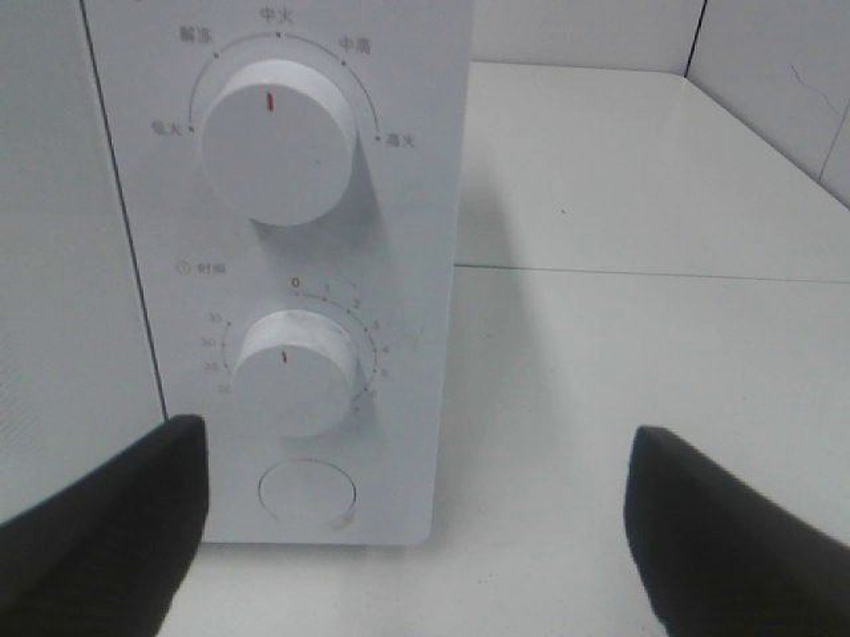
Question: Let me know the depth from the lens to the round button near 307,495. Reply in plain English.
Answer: The camera is separated from the round button near 307,495 by 23.7 cm.

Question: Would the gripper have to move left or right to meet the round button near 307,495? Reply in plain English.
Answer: Relative to the end effector, the round button near 307,495 falls on the left.

